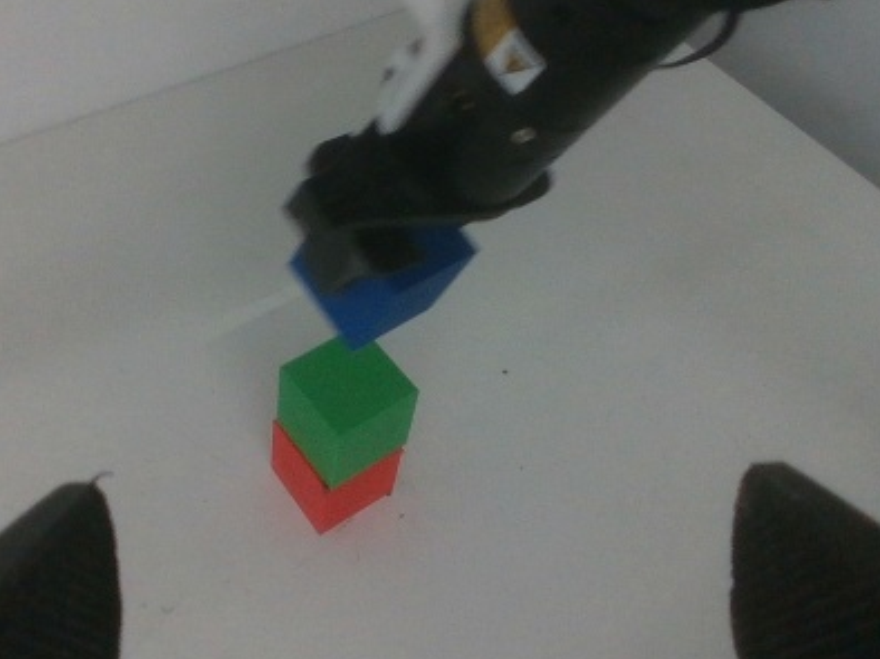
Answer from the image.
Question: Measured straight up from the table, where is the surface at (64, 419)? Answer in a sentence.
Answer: Its height is 0.0 cm.

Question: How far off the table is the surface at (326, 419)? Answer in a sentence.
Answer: Its height is 10.3 cm.

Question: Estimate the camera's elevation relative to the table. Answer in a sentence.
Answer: The camera is at 50.9 cm.

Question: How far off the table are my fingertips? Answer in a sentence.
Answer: I'd estimate 40.1 cm.

